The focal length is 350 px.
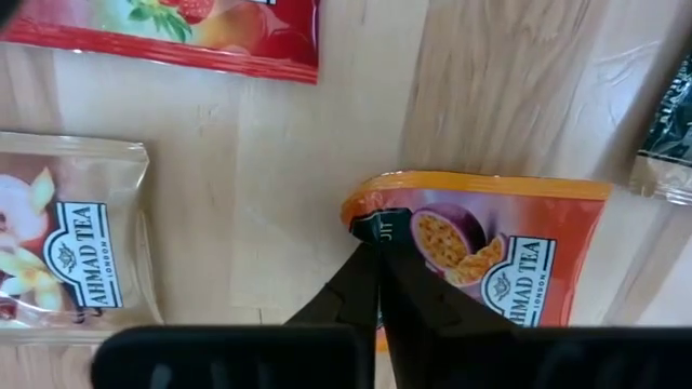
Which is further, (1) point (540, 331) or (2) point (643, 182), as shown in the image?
(2) point (643, 182)

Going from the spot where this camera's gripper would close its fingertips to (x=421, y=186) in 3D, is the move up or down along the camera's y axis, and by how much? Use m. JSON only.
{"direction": "up", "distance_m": 0.022}

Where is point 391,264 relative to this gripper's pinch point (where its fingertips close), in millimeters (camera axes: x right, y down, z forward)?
(1, -3, -22)

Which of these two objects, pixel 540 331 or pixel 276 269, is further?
pixel 276 269

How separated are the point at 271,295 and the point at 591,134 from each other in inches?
3.88

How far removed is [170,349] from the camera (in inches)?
1.37

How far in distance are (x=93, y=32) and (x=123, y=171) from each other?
30 millimetres

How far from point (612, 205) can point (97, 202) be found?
140 mm

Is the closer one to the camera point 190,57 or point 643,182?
point 190,57

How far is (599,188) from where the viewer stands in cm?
9.1

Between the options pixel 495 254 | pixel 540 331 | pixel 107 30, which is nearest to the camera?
pixel 540 331

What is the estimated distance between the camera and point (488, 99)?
0.09 m

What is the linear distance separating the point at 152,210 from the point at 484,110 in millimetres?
87

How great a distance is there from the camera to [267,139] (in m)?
0.08

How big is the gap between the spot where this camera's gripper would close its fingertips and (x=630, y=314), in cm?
9.2

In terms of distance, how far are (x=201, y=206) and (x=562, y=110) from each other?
9.5cm

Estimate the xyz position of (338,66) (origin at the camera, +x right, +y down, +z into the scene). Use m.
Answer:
(-0.002, -0.030, 0.079)

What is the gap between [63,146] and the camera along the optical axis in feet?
0.26

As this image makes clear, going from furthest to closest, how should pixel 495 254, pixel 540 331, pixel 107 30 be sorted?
pixel 495 254 > pixel 107 30 > pixel 540 331

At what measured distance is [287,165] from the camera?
8.7 cm

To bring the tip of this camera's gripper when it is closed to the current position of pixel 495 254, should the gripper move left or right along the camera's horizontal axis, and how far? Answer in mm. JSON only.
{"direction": "right", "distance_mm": 31}

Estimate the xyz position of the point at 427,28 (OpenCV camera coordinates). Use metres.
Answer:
(0.018, -0.038, 0.078)

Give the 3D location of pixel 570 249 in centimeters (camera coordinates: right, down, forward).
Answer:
(6.1, 1.4, 9.6)

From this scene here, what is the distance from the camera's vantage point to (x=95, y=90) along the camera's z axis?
76 mm

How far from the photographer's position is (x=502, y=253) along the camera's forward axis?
9.6cm

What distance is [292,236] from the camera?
9.5 cm
